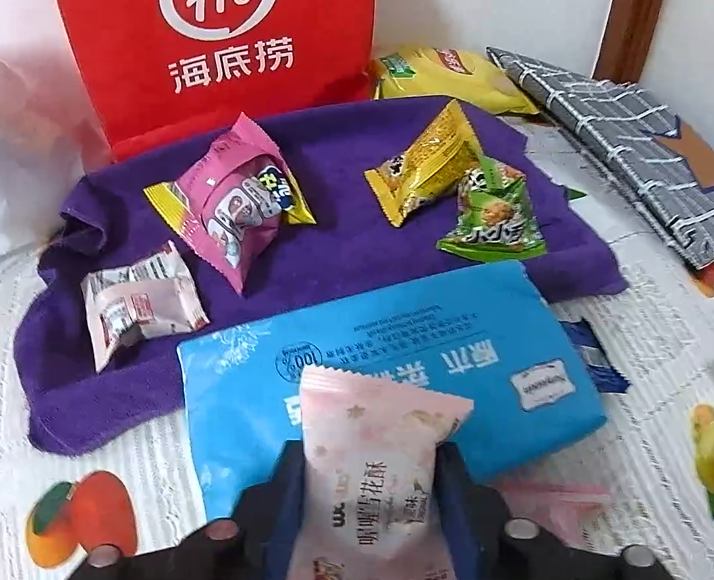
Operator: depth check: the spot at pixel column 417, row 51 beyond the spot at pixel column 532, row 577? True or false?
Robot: true
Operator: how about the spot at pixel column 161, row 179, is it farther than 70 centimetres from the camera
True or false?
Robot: false
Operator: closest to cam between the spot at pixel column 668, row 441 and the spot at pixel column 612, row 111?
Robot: the spot at pixel column 668, row 441
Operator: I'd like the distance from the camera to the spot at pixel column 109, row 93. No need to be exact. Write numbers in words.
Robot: twenty-five centimetres
